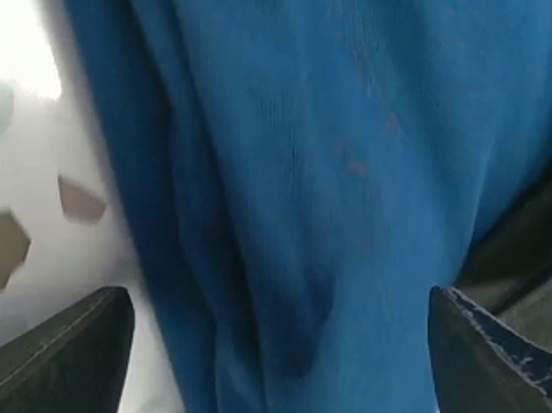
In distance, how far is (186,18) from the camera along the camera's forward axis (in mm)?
117

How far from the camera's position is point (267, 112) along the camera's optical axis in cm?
13.1

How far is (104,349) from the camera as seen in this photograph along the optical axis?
13.3 cm

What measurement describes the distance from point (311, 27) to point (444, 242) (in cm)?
8.5

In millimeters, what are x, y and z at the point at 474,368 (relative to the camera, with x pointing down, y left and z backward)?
(25, -31, -107)

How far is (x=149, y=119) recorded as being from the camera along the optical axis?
133 mm

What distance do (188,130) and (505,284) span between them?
0.13 metres

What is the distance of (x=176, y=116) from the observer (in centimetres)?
13.0

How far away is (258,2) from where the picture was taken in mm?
124

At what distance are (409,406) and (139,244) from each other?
0.330ft

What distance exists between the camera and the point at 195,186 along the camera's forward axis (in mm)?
137

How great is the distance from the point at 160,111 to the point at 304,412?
0.265ft

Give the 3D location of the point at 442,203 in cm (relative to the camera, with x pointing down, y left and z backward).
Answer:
(-0.1, -4.6, -18.5)

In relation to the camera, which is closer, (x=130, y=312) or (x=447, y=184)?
(x=130, y=312)

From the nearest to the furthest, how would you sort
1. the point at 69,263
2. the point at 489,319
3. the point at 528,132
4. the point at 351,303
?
the point at 489,319, the point at 69,263, the point at 351,303, the point at 528,132

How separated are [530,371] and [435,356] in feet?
0.15

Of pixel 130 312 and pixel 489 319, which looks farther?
pixel 130 312

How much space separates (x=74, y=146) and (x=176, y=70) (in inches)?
1.04

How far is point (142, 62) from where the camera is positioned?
12.7 cm

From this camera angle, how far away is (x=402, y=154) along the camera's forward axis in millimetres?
167

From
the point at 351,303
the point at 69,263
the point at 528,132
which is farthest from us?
the point at 528,132

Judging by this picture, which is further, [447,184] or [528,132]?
[528,132]

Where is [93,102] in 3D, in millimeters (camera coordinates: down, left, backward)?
(-20, 35, -132)
